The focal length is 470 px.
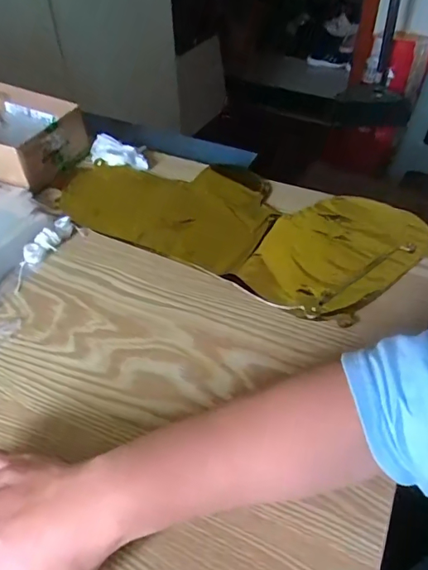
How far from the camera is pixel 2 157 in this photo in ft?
1.94

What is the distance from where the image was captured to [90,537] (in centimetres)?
27.7

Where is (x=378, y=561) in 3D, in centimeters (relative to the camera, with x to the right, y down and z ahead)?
(11.3, 19.0, 32.3)

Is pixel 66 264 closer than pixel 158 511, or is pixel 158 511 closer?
pixel 158 511

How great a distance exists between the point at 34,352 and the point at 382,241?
1.309 feet

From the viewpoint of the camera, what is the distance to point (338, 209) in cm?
58.6

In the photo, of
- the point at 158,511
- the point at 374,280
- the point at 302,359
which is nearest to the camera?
the point at 158,511

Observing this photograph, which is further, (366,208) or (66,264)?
(366,208)

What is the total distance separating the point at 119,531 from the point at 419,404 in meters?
0.19

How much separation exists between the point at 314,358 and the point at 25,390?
10.35 inches

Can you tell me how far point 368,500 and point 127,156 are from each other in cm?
51.1

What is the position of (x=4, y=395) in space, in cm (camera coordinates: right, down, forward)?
(-18.3, 9.6, 42.4)

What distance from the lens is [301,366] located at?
0.43m

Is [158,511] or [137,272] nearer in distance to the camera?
[158,511]

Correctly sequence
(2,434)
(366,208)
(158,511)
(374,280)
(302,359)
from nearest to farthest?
1. (158,511)
2. (2,434)
3. (302,359)
4. (374,280)
5. (366,208)

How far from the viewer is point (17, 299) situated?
19.66 inches

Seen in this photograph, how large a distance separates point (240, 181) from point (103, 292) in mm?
268

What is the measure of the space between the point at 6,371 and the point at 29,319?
6.0 centimetres

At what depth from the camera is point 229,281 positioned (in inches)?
19.89

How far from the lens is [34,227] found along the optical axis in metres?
0.55

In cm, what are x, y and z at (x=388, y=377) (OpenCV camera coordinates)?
(11.2, 6.0, 30.1)

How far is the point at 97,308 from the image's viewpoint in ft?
1.61

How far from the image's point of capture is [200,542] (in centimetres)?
33.6
